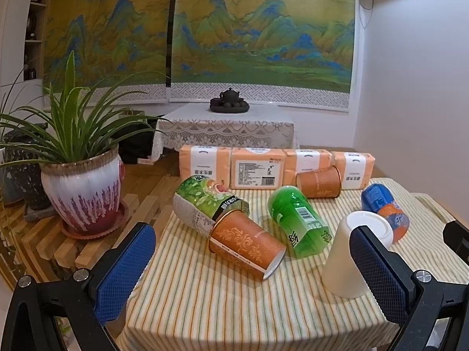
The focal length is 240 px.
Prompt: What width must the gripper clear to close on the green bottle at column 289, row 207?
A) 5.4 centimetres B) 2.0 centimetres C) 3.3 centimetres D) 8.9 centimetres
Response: A) 5.4 centimetres

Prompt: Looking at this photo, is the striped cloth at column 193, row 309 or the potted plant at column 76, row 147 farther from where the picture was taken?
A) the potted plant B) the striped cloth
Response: A) the potted plant

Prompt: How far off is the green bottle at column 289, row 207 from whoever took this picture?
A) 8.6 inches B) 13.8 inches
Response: B) 13.8 inches

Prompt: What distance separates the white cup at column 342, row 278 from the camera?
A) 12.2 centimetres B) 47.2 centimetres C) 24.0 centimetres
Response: C) 24.0 centimetres

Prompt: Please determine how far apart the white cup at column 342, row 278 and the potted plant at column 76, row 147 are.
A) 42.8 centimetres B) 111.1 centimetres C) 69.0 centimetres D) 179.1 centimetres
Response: A) 42.8 centimetres

